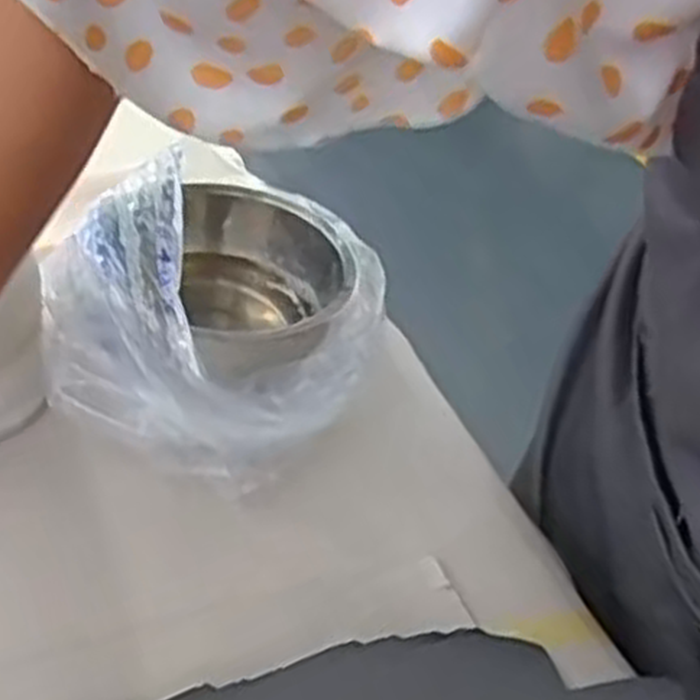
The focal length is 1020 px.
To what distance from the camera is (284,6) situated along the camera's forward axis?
31.8cm

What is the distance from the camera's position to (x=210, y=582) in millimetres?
485

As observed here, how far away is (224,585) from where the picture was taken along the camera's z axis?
19.16 inches

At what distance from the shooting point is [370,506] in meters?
0.530

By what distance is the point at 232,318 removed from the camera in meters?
0.621

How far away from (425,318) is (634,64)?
422mm

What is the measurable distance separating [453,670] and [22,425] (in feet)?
0.830

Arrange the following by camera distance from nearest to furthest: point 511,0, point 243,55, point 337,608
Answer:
point 511,0, point 243,55, point 337,608

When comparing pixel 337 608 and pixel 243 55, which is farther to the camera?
pixel 337 608

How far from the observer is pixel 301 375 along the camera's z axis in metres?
0.540

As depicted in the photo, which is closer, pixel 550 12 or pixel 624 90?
pixel 550 12

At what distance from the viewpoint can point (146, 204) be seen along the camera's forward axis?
543 millimetres

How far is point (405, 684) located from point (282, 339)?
0.180 m

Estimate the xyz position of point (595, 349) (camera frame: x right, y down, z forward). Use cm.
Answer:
(12.8, -0.1, 56.5)

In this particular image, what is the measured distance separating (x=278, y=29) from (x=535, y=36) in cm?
9.7

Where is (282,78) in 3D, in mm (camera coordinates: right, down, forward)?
(-23, -92, 341)

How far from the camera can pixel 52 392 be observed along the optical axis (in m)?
0.521

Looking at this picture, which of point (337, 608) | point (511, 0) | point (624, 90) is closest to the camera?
point (511, 0)

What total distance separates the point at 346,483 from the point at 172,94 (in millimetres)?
255

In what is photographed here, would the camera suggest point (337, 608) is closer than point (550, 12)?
No

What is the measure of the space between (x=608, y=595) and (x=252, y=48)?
14.60 inches

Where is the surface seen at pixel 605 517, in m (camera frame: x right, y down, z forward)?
(0.132, 0.087, 0.565)

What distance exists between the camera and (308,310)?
2.004 feet
